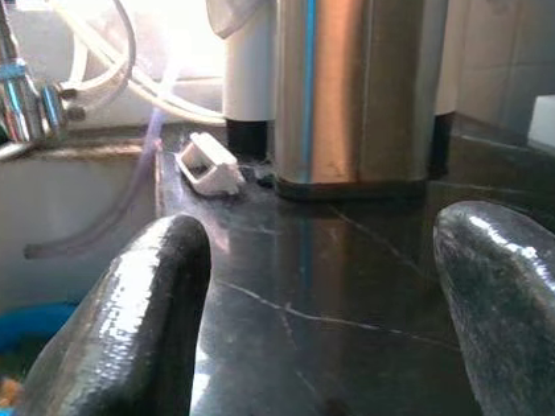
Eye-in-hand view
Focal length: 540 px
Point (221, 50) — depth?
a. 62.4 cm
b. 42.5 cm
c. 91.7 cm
b
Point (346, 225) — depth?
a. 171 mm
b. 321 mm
b
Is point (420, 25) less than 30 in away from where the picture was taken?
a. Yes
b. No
a
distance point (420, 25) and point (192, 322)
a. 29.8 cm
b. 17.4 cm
a
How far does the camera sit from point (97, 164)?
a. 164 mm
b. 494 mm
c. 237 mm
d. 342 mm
b
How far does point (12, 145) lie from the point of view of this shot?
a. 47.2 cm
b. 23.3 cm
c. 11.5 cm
a
